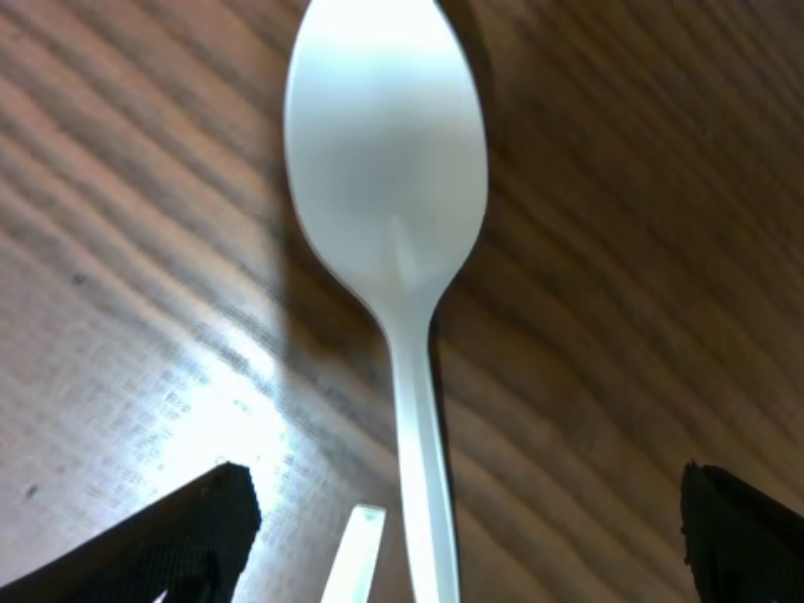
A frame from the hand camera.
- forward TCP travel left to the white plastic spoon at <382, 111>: 42 millimetres
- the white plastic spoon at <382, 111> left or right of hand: left
